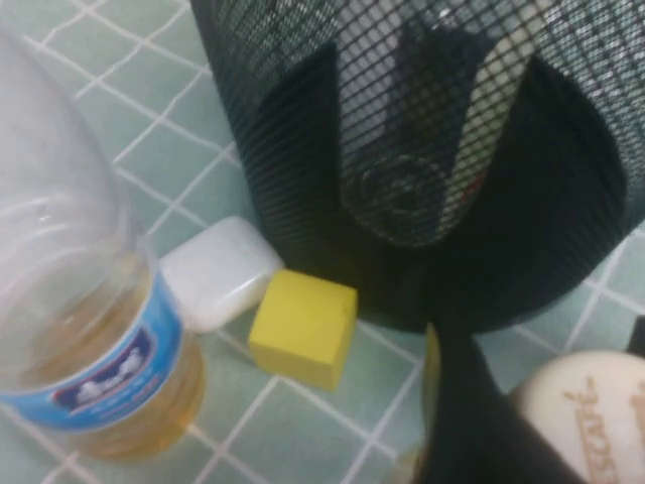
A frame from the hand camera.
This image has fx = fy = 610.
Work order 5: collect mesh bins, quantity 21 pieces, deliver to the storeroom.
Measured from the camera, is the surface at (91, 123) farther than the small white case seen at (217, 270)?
yep

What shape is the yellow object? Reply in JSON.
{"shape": "cube"}

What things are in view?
A plastic bottle with a blue label, a small white case, a yellow block, a black mesh bin with things inside, and a beige Nescafé lid.

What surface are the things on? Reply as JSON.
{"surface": "green tiles with pale lines"}

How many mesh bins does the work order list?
21 pieces

